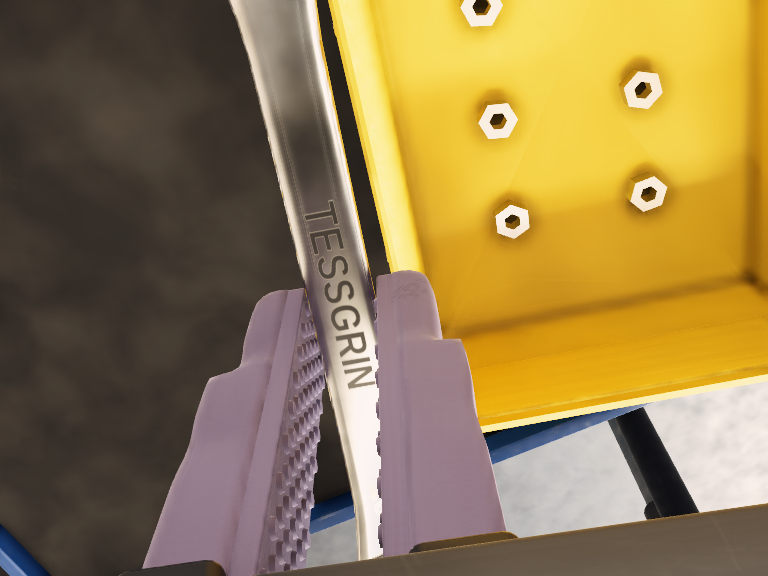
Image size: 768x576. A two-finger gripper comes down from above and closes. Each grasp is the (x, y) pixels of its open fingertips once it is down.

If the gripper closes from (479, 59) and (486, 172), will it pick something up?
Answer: Yes

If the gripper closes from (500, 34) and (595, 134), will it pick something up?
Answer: No

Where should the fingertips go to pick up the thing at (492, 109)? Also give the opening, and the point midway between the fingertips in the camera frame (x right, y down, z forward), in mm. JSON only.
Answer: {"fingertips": [[455, 140], [536, 91]], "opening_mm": 35, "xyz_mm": [43, -67, 285]}

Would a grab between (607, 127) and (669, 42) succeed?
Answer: Yes

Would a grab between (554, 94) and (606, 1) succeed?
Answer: No

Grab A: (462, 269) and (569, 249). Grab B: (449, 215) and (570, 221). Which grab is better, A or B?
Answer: B

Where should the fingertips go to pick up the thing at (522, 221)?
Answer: [[469, 233], [552, 196]]

